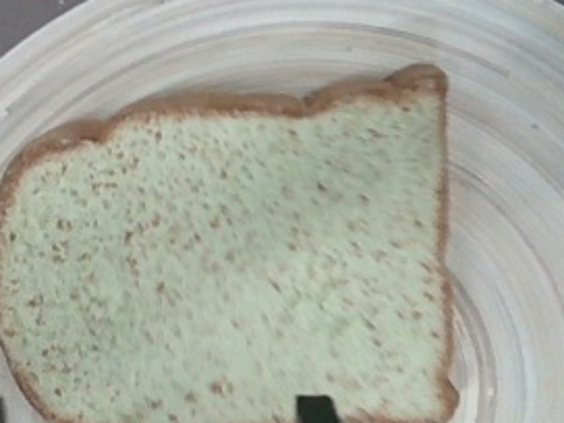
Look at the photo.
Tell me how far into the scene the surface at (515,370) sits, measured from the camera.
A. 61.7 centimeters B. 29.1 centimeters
B
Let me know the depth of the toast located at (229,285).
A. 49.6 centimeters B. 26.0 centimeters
B
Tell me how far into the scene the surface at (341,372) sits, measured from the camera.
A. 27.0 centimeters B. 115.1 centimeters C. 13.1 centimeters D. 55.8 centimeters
A
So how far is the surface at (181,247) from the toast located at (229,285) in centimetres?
2.0 centimeters
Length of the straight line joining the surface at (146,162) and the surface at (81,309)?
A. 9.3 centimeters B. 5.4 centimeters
B
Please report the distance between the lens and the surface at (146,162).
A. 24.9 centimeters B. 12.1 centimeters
A
